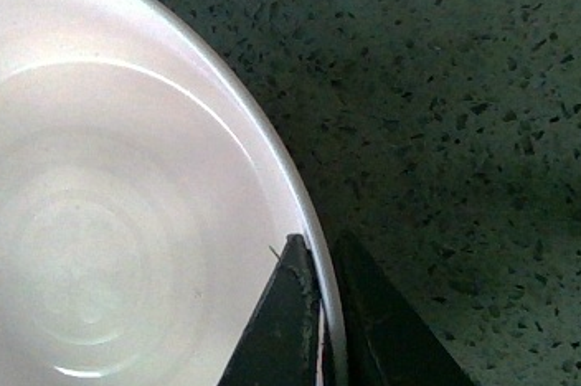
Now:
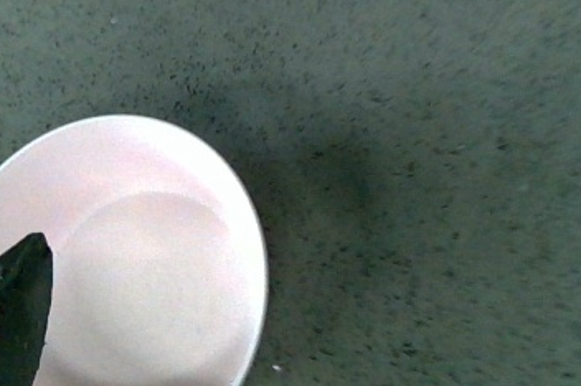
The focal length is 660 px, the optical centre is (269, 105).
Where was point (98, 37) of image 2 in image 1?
out of view
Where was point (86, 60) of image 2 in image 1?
out of view
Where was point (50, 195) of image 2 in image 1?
out of view
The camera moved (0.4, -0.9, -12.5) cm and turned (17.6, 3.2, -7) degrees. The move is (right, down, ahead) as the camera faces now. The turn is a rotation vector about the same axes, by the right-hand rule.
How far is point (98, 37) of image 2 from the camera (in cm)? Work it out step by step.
In image 1: out of view, so can't triangulate
Depth by eye ≈ 31.6 cm
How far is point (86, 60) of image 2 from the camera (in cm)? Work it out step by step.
In image 1: out of view, so can't triangulate
Depth by eye ≈ 31.2 cm
